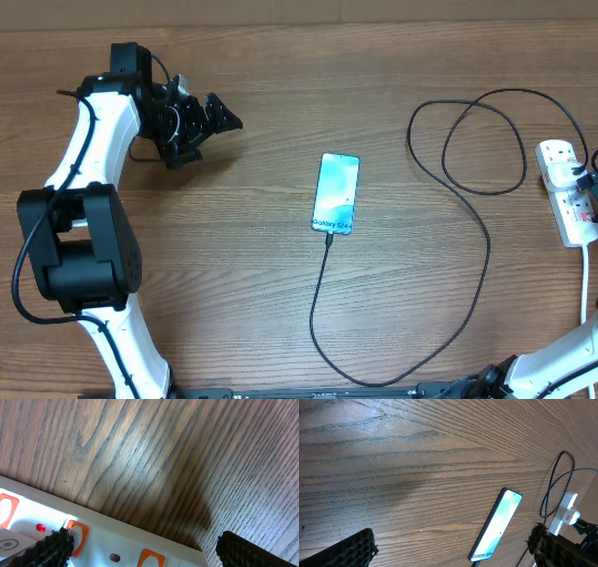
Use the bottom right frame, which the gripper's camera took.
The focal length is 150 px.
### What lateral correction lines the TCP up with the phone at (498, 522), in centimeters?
9.4 cm right, more or less.

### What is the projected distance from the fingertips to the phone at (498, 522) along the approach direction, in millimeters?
It's 158 mm.

